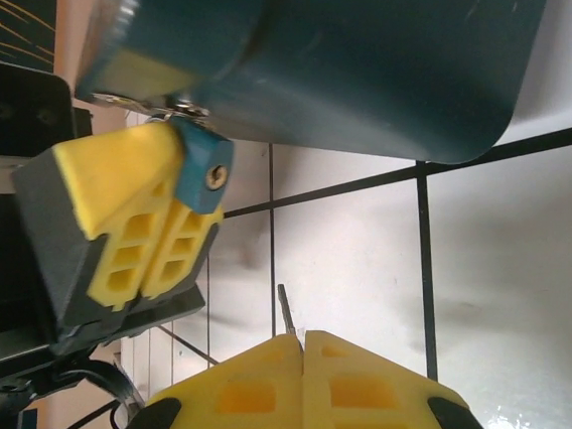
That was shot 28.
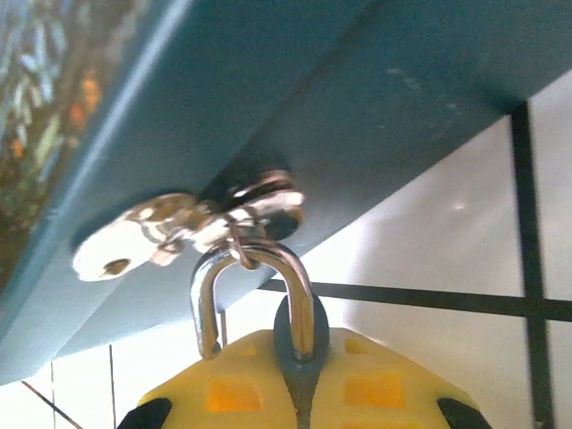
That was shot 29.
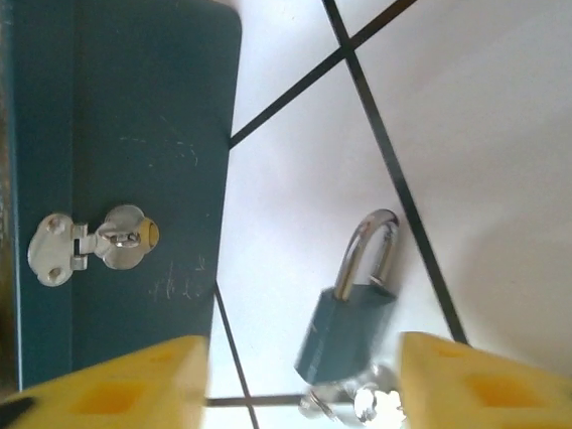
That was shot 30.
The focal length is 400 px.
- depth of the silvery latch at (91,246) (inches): 5.1
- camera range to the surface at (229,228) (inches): 6.5
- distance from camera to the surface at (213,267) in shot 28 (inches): 11.1
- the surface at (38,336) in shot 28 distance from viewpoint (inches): 5.7
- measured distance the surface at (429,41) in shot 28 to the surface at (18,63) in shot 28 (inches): 31.1
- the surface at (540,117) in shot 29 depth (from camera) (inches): 2.9
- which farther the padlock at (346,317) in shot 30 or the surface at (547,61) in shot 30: padlock at (346,317) in shot 30
